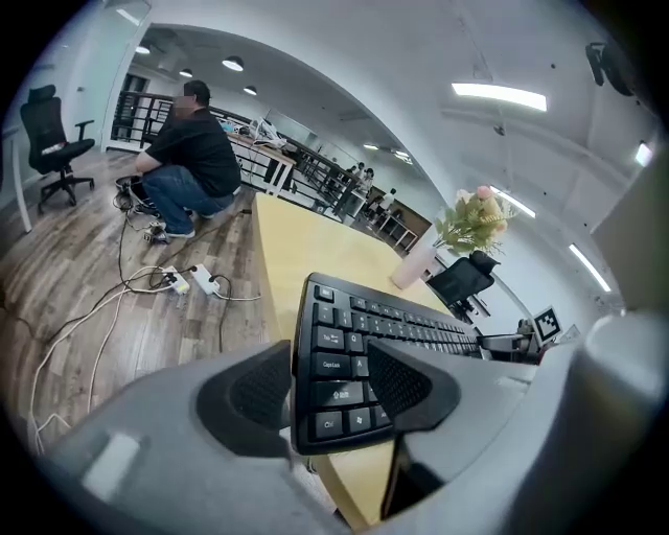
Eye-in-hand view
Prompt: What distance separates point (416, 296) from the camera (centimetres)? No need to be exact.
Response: The depth is 43 cm.

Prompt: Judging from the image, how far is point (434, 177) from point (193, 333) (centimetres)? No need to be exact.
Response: I'd say 523 cm.

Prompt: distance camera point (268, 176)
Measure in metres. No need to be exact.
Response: It's 2.78 m away.

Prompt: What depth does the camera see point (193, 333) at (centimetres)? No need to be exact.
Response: Estimated at 62 cm.

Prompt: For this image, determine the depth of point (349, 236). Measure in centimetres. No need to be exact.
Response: Point (349, 236) sits about 49 cm away.

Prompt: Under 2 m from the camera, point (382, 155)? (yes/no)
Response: No.

